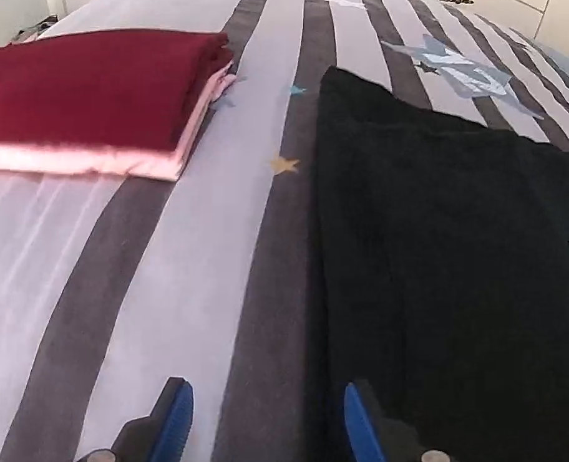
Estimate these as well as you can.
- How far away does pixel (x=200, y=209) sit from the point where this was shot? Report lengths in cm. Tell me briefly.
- From where the picture was taken, pixel (x=200, y=209) is about 19.6 centimetres away.
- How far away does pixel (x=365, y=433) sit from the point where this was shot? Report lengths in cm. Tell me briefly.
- From where the picture was taken, pixel (x=365, y=433) is about 8.9 centimetres away.
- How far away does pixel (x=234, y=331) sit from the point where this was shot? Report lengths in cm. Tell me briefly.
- From where the picture was taken, pixel (x=234, y=331) is about 15.3 centimetres away.
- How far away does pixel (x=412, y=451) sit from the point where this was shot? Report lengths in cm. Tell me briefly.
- From where the picture was taken, pixel (x=412, y=451) is about 7.8 centimetres away.
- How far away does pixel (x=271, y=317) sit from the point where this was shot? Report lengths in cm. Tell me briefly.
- From where the picture was taken, pixel (x=271, y=317) is about 16.0 centimetres away.
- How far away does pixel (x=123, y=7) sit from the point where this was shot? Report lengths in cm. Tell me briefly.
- From where the picture was taken, pixel (x=123, y=7) is about 44.4 centimetres away.
